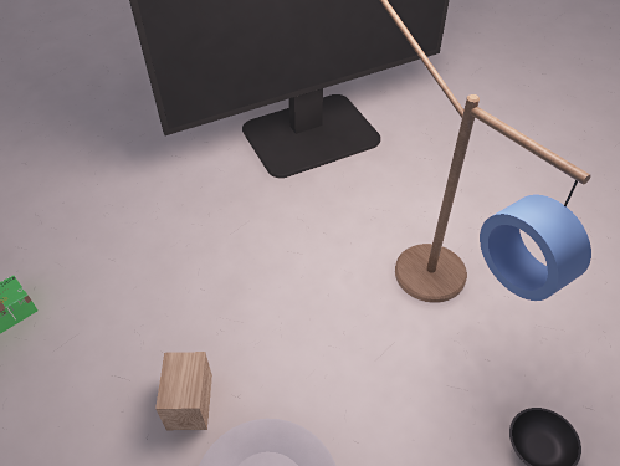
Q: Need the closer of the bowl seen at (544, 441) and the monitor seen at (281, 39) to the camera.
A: Measured from the camera, the closer of the bowl seen at (544, 441) and the monitor seen at (281, 39) is the bowl.
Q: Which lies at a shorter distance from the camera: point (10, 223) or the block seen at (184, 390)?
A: Between point (10, 223) and the block seen at (184, 390), the one closer to the camera is the block seen at (184, 390).
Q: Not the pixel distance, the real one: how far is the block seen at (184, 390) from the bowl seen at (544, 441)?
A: Taking depth into account, the block seen at (184, 390) and the bowl seen at (544, 441) are 43.1 centimeters apart.
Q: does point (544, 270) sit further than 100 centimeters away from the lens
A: no
